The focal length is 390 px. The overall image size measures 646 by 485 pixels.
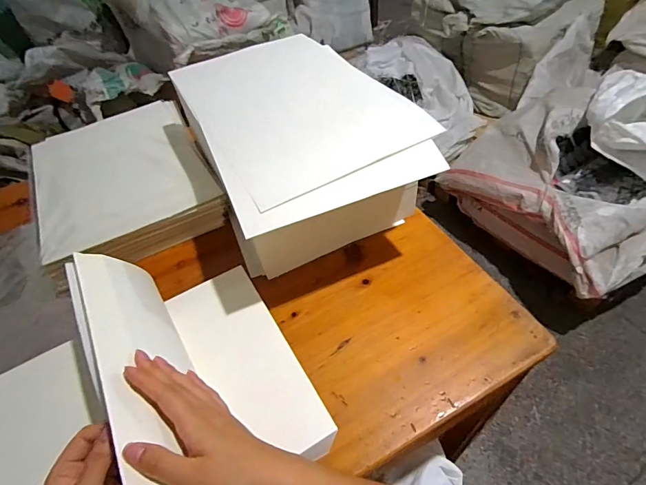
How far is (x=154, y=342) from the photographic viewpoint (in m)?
0.40

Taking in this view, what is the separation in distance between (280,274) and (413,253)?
0.672ft

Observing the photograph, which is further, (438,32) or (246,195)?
(438,32)

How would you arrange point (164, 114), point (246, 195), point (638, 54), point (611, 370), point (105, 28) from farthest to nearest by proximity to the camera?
point (105, 28) > point (638, 54) > point (611, 370) > point (164, 114) > point (246, 195)

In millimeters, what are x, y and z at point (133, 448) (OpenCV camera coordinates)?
(-144, 156, 294)

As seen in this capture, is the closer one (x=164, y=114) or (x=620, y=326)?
(x=164, y=114)

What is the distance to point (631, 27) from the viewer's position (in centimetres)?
173.4

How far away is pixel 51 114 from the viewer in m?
1.72

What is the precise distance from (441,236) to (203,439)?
0.44m

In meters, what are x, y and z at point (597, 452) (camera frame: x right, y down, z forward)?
(0.735, 0.563, 1.039)

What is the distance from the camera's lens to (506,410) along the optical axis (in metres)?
1.11

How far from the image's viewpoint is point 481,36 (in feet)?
5.54

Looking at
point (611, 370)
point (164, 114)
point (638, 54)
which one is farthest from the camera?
point (638, 54)

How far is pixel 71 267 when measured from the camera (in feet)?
1.34

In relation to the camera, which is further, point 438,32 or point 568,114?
point 438,32

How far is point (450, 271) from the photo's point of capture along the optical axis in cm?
56.4

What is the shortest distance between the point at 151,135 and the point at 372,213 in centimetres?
45.0

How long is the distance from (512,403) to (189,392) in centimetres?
108.0

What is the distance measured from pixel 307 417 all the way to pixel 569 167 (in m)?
1.26

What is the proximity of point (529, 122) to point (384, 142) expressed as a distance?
110.9cm

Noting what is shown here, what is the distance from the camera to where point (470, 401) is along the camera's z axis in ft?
1.47

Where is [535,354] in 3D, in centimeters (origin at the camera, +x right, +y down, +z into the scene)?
(25.9, 13.6, 47.3)

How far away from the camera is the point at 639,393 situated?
111.7 centimetres
